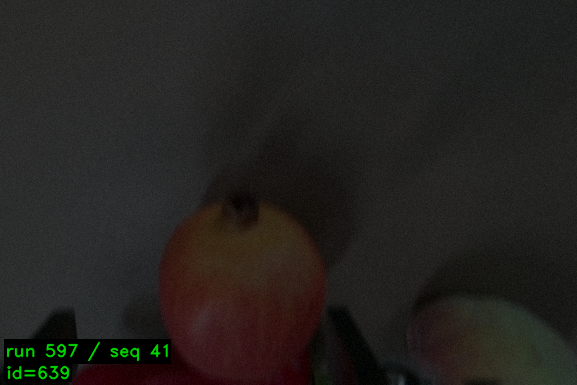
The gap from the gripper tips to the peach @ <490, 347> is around 12.7 cm.
